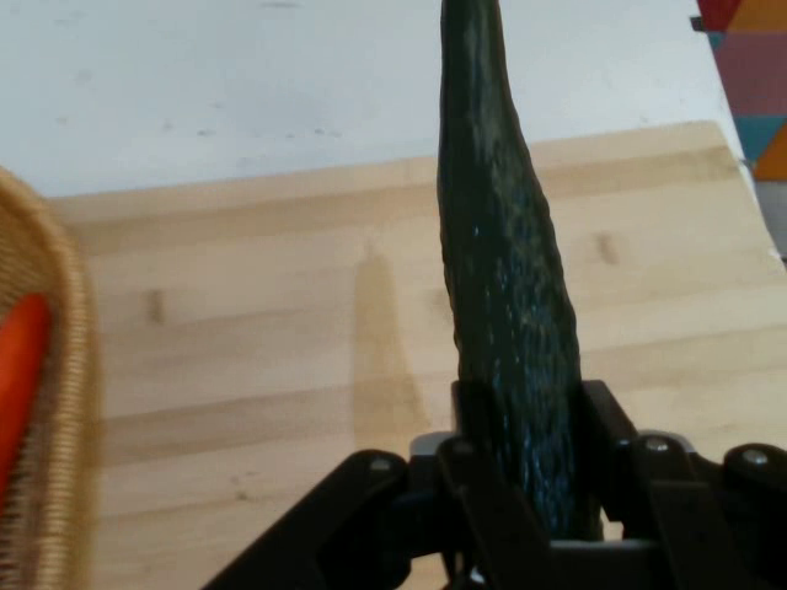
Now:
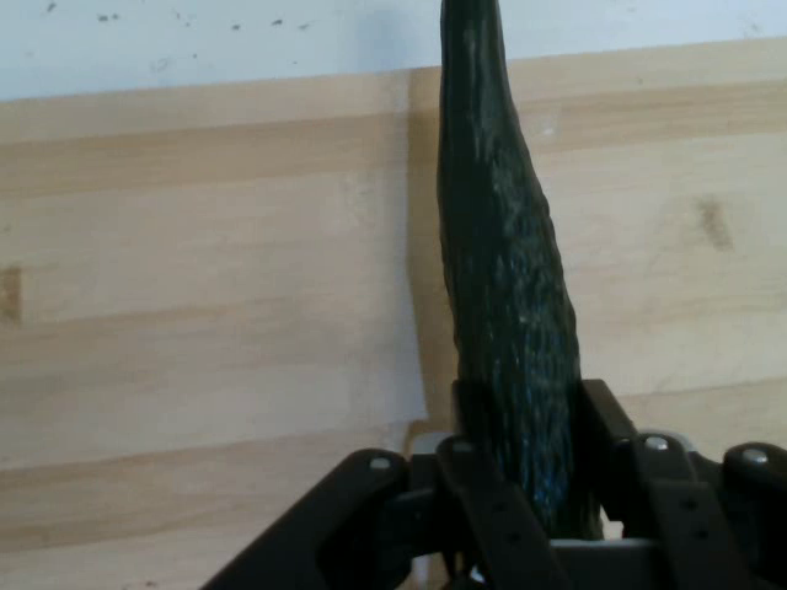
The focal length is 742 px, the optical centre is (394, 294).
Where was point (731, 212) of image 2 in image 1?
[618, 241]
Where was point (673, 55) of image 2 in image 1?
[580, 143]
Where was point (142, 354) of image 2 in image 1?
[241, 341]
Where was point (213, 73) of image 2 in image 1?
[276, 166]
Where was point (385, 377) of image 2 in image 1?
[395, 351]
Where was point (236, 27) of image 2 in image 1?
[290, 136]
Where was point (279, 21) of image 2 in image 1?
[319, 131]
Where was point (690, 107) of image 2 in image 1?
[592, 176]
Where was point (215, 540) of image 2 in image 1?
[292, 449]
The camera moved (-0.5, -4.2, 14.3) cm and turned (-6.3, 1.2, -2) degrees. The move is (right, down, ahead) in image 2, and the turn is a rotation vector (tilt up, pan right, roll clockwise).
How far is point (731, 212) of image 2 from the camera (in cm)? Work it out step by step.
Match in image 1: (618, 241)
Lens distortion: small
Without the rotation = (618, 241) rotated by (6.3, -1.2, 2) degrees = (607, 166)
Shift in x = 607 - 731 = -124 px
Pixels from centre = 607 - 394 = 213 px
Depth = (focal length * move right - pixels from centre * move ahead) / shift = (742 * (-0.5) - 213 * 14.3) / (-124) = (-371 - 3045.9) / (-124) = -3416.9 / (-124) = 27.6 cm
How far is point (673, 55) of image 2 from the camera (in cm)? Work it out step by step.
Match in image 1: (580, 143)
Lens distortion: small
Without the rotation = (580, 143) rotated by (6.3, -1.2, 2) degrees = (575, 63)
Shift in x = 575 - 673 = -98 px
Pixels from centre = 575 - 394 = 181 px
Depth = (focal length * move right - pixels from centre * move ahead) / shift = (742 * (-0.5) - 181 * 14.3) / (-98) = (-371 - 2588.3) / (-98) = -2959.3 / (-98) = 30.2 cm
